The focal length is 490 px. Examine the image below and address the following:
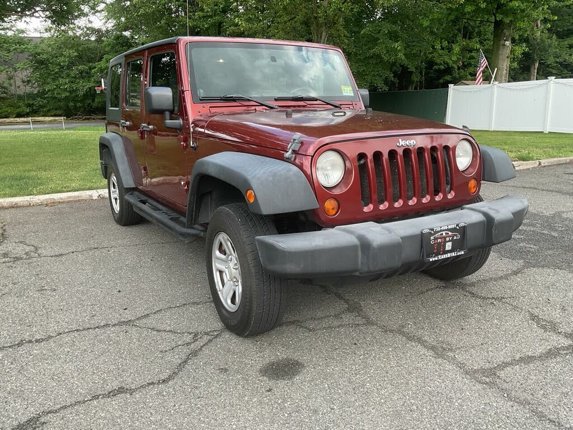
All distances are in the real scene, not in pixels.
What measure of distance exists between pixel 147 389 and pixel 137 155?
3.00m

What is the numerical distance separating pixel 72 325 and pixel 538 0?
71.5 feet

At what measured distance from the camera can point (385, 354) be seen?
2840 mm

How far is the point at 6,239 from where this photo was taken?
5277 mm

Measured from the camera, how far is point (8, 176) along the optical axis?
8.48m

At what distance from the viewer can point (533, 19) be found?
2031 centimetres

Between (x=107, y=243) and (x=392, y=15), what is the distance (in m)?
22.8

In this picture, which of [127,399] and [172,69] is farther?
[172,69]

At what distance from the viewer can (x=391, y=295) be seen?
145 inches

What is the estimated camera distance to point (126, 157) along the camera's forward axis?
533 centimetres

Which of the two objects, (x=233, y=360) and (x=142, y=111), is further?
(x=142, y=111)

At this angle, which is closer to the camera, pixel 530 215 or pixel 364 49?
pixel 530 215

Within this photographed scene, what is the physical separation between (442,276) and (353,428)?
205 centimetres

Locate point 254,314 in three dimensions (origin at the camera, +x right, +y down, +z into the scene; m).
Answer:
(-0.18, 0.57, 2.82)

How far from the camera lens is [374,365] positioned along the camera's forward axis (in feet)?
8.93

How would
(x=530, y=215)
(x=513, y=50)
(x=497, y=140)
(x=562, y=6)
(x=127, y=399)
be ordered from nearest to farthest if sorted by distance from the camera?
1. (x=127, y=399)
2. (x=530, y=215)
3. (x=497, y=140)
4. (x=513, y=50)
5. (x=562, y=6)

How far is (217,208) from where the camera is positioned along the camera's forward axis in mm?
3459

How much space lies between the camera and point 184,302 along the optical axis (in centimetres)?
363

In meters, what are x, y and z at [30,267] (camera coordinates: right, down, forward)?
(-2.30, 0.47, 4.42)

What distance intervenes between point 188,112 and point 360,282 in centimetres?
189

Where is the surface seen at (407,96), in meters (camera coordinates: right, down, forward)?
(7.15, -7.02, 29.02)

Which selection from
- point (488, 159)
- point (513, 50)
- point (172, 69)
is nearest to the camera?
point (488, 159)

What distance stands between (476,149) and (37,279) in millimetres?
3594
